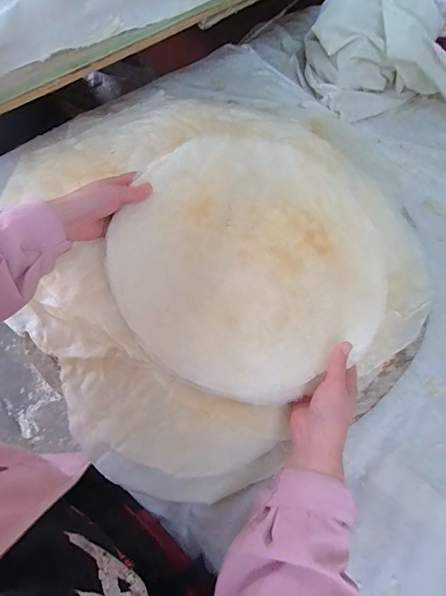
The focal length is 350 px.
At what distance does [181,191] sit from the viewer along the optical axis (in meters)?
0.474

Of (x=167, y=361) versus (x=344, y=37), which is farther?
(x=344, y=37)

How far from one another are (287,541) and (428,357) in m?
0.332

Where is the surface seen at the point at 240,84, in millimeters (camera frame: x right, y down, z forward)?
(37, -456, 741)

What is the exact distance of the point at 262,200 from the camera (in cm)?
48.6

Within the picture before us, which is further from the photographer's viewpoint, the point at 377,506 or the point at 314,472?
the point at 377,506

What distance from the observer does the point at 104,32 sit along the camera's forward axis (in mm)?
541

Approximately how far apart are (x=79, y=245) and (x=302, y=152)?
14.66 inches

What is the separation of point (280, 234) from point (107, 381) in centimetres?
29.7

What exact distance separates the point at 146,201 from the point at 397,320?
0.382m

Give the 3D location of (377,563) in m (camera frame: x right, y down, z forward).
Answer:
(0.171, 0.293, 0.381)

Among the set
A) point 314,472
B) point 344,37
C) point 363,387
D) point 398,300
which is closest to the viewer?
point 314,472

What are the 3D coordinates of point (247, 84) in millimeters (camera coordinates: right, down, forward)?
(53, -455, 739)

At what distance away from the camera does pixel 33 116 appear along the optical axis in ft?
2.486

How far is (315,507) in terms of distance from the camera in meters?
0.303

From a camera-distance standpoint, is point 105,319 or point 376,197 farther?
point 376,197

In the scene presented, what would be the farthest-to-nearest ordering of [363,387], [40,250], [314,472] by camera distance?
[363,387]
[40,250]
[314,472]

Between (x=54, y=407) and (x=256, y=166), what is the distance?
41.76 inches

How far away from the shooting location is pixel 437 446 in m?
0.436

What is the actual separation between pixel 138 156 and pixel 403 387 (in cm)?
52.3

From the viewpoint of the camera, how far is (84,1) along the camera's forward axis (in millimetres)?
525

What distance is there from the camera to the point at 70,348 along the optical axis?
1.478ft

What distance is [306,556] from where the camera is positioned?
0.269 m
